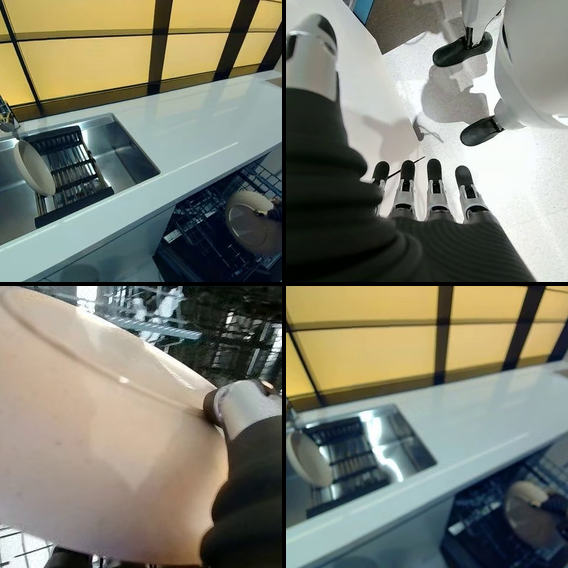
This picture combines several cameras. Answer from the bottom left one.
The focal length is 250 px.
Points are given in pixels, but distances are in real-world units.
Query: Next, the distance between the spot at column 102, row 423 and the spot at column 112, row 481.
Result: 2 cm
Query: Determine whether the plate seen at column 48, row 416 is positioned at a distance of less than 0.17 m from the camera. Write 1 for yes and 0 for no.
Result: 1
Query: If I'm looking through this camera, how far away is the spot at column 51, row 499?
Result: 8 cm
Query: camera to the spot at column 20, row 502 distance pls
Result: 8 cm
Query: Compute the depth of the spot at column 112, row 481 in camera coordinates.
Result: 8 cm
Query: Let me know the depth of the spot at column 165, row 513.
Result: 9 cm
